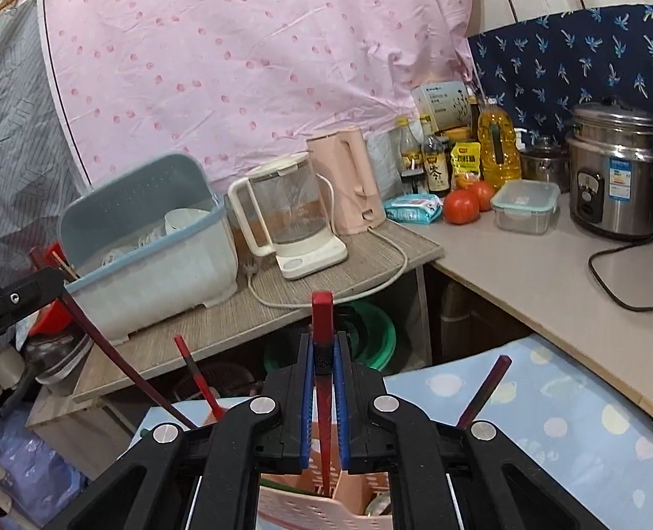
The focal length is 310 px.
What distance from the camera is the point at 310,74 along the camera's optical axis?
73.8 cm

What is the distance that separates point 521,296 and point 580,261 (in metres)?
0.168

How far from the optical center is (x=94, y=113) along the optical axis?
1.878 ft

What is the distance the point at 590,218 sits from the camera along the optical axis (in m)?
0.465

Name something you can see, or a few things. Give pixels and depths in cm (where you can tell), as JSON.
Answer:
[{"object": "red chopstick", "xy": [322, 310], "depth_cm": 11.0}, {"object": "basket", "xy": [322, 513], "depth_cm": 18.0}, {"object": "blue dotted tablecloth", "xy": [575, 433]}]

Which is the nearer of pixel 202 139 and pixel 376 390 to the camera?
pixel 376 390

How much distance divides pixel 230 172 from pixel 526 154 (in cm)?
81.7

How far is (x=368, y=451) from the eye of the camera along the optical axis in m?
0.062

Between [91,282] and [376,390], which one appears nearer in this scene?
[376,390]

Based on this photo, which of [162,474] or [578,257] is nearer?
[162,474]

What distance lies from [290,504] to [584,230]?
72.1 centimetres

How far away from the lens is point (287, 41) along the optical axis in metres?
0.681

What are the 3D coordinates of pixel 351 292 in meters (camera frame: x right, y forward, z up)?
(0.044, 0.542, -0.048)

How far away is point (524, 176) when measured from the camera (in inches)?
29.13

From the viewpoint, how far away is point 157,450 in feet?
0.178

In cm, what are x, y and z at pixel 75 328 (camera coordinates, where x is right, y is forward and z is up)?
(-64.9, 60.6, -16.3)

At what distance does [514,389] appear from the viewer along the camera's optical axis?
1.077 feet

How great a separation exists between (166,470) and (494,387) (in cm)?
17.0
